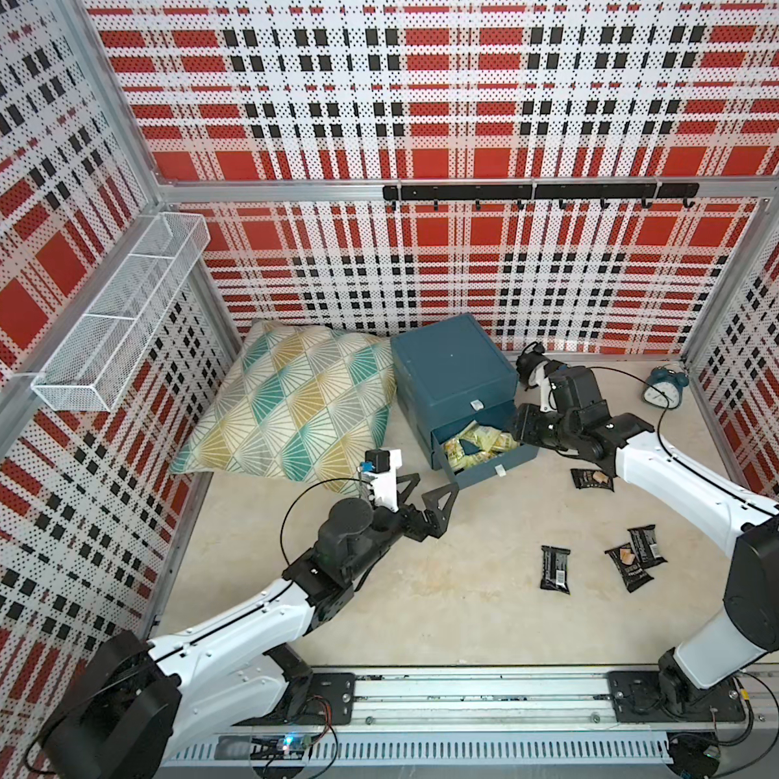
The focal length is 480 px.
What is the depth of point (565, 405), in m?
0.69
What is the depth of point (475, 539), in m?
0.92
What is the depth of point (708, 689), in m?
0.62
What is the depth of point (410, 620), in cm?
83.8
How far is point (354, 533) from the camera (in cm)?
59.6
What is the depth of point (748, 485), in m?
1.05
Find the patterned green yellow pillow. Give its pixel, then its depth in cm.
(312, 404), 94.6 cm
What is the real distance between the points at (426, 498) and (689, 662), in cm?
41.1
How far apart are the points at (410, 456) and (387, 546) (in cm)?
38.3
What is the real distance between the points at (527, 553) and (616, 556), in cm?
16.4
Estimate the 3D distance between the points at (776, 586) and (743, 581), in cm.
2.7
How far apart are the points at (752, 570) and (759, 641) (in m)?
0.09
